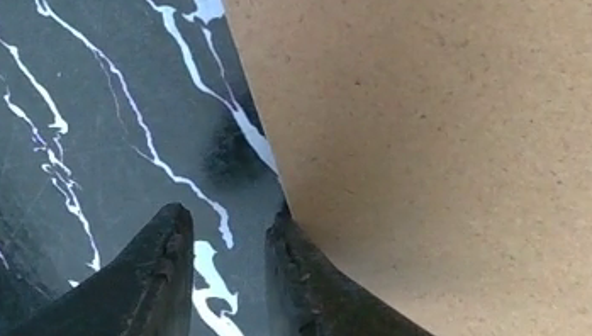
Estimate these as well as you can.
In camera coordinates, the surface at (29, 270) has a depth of 7.7 inches.
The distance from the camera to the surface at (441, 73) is 4.6 inches.
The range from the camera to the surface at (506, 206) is 5.0 inches.
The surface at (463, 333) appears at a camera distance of 5.9 inches.
